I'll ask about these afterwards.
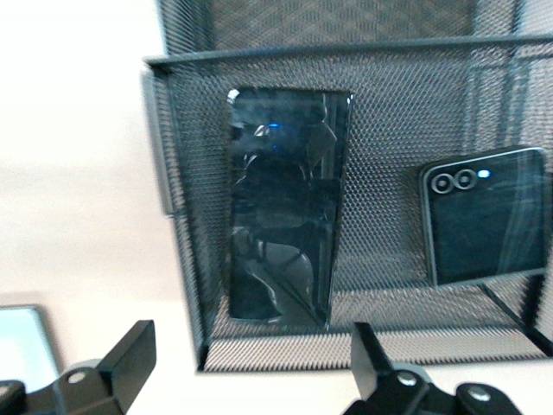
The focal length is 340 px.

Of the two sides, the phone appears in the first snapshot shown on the right.
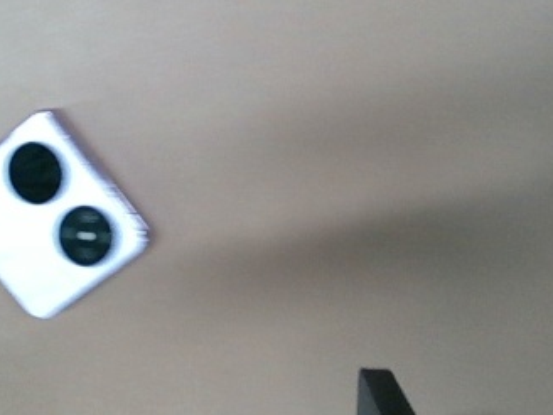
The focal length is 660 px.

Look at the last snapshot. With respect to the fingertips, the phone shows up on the left side of the frame.
